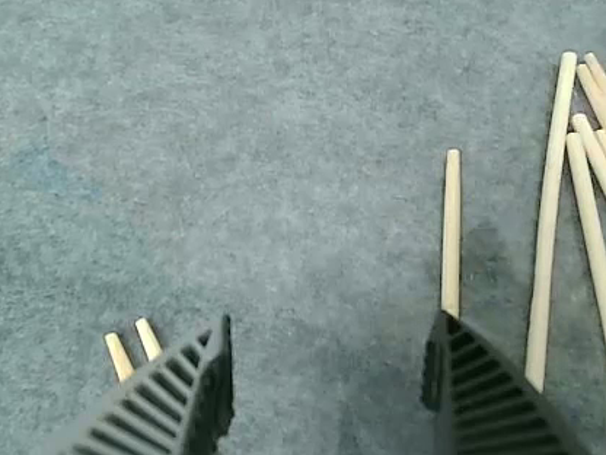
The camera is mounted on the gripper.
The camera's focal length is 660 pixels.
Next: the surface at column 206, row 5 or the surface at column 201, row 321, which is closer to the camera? The surface at column 201, row 321.
